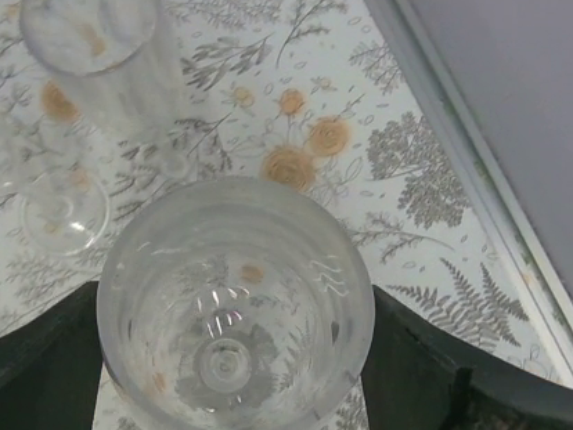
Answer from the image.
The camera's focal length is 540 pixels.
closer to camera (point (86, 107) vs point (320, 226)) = point (320, 226)
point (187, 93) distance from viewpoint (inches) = 16
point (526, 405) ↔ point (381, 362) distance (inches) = 2
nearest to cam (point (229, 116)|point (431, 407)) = point (431, 407)
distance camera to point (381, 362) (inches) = 5
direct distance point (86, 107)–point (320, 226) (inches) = 5
